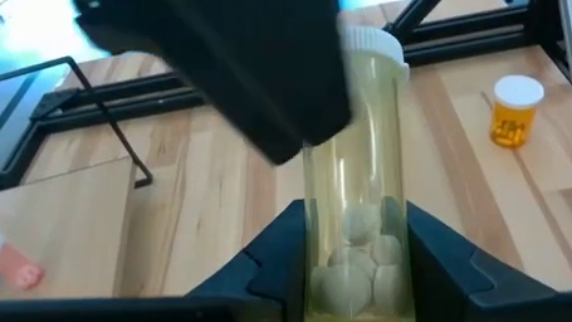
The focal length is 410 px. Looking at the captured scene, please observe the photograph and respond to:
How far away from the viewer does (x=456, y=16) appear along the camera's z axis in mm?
566

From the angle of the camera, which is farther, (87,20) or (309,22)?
(87,20)

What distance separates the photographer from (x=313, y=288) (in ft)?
0.255

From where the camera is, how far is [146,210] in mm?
484

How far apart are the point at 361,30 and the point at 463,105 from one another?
0.442m

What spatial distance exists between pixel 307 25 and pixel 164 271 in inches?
15.58

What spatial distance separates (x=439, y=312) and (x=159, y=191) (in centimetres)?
46.6

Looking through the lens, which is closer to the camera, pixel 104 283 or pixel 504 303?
pixel 504 303

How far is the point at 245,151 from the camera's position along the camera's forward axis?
0.512 metres

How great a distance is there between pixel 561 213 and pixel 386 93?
0.367 meters

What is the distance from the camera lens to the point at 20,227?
44.6cm

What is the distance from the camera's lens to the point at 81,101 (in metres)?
0.645

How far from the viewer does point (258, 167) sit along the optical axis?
488 mm

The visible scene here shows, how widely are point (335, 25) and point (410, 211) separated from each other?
0.152 ft

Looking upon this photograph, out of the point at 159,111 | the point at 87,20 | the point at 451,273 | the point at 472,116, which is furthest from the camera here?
the point at 159,111

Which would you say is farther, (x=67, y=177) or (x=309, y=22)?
(x=67, y=177)

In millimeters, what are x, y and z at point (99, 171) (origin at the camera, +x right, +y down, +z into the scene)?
(-213, 12, 478)

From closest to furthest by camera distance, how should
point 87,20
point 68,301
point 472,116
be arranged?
point 68,301
point 87,20
point 472,116

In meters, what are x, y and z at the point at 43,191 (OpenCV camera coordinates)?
(-0.275, 0.034, 0.476)

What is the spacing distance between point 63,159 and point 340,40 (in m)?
0.596

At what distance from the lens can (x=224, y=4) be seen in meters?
0.071

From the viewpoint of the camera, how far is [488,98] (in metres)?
0.478

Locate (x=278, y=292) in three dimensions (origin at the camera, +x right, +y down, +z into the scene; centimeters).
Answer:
(-0.1, 2.0, 6.2)
